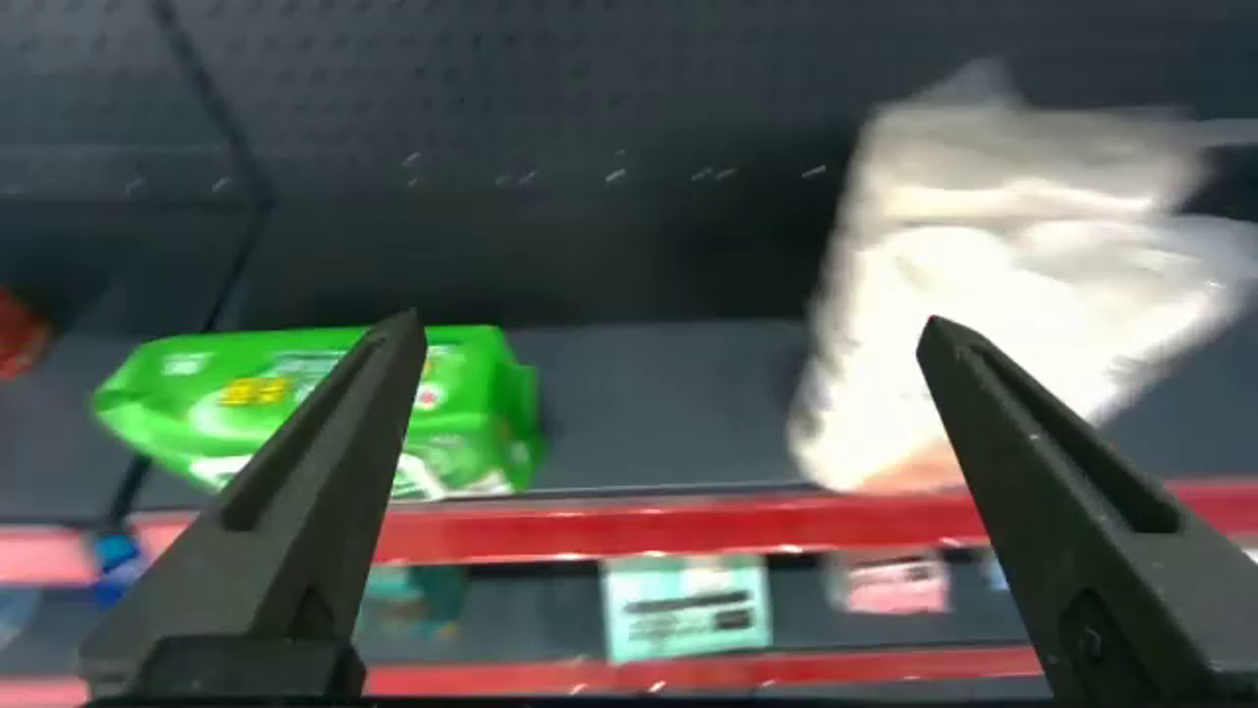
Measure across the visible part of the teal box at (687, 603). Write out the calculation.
True span ≈ 17.8 cm
Endpoints: (604, 612), (768, 596)
Span in the image = √((768 - 604)² + (612 - 596)²) = 165 px
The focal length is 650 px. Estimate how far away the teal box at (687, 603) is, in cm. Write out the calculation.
Distance = focal length × true span / span in the image = 650 × 17.8 / 165 = 70.1 cm
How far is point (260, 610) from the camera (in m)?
0.069
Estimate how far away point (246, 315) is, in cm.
47.0
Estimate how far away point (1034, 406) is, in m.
0.101
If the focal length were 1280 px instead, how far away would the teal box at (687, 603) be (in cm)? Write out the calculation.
Distance = focal length × true span / span in the image = 1280 × 17.8 / 165 = 138.1 cm
